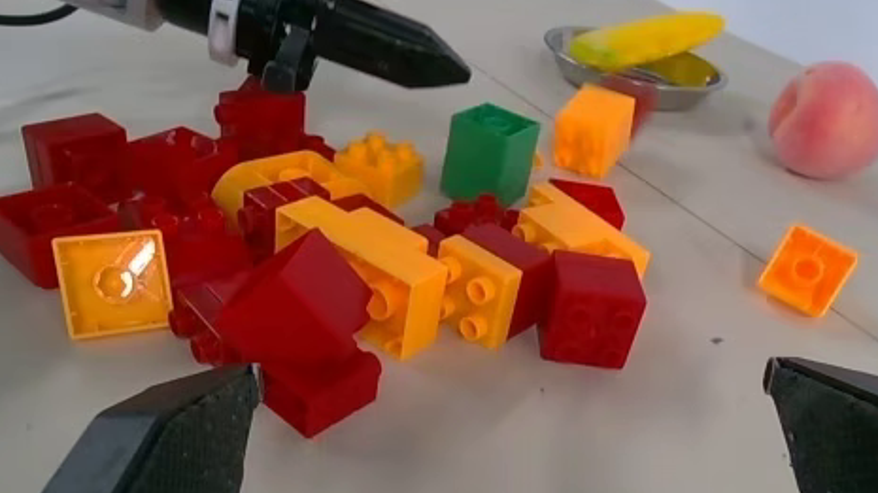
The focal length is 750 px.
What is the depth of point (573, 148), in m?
0.421
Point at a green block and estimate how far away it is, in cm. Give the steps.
Position in the image: (491, 140)
Endpoints: (448, 148), (532, 162)
Size in the image = √((532 − 448)² + (162 − 148)²) = 85 px
True size ≈ 4.0 cm
Depth = focal length × true size ÷ size in the image = 750 × 4.0 ÷ 85 = 35.3 cm
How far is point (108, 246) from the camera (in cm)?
23.6
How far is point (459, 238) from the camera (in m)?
0.269
